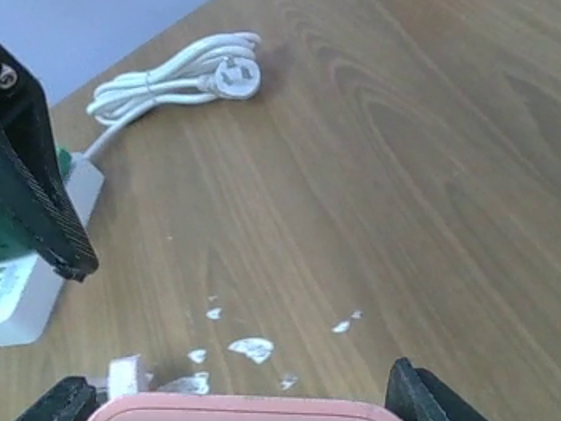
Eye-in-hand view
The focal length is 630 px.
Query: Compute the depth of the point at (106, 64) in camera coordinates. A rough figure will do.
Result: 71 centimetres
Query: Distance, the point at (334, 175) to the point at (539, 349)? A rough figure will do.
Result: 17 centimetres
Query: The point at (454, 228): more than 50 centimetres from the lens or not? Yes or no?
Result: No
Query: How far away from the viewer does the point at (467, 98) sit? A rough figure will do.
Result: 39 centimetres
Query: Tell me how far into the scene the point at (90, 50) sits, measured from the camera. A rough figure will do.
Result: 69 centimetres
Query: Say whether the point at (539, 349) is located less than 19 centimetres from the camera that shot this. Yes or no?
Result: No
